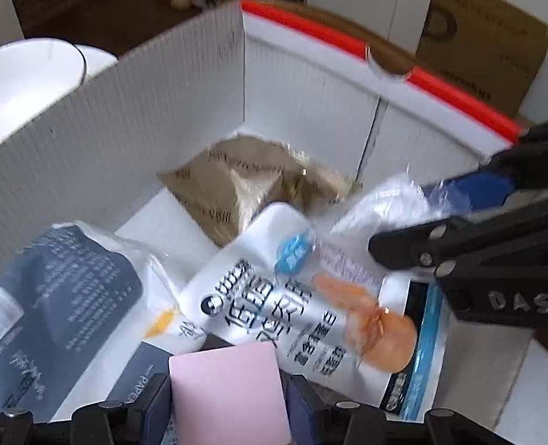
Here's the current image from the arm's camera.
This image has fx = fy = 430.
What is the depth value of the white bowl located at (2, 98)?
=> ~0.241 m
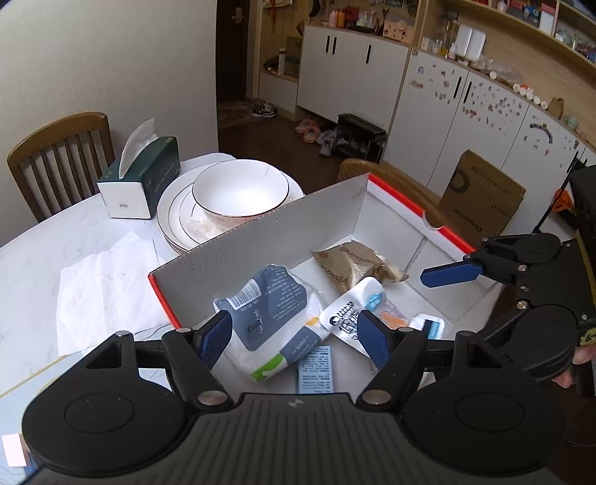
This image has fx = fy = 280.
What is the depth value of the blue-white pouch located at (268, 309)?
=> ~0.229 m
